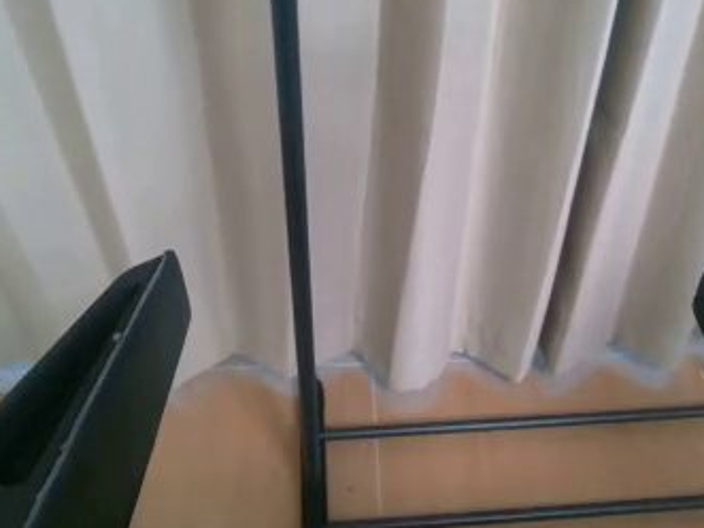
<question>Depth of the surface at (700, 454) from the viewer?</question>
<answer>1068 mm</answer>
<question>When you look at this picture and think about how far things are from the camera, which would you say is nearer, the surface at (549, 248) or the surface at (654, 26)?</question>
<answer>the surface at (654, 26)</answer>
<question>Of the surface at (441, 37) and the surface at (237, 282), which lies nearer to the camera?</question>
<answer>the surface at (441, 37)</answer>
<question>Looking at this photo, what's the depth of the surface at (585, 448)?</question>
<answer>1085 mm</answer>
